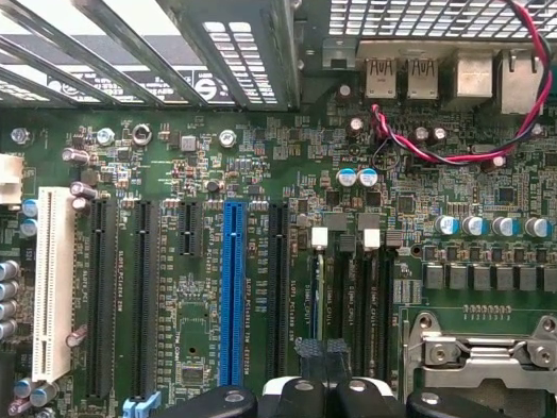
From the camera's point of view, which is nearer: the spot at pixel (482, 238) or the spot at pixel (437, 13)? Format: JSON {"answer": "spot at pixel (437, 13)"}
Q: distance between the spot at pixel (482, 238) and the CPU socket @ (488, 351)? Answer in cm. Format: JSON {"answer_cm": 5.1}
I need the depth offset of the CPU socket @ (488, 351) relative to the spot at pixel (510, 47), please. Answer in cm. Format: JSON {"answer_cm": 2.8}
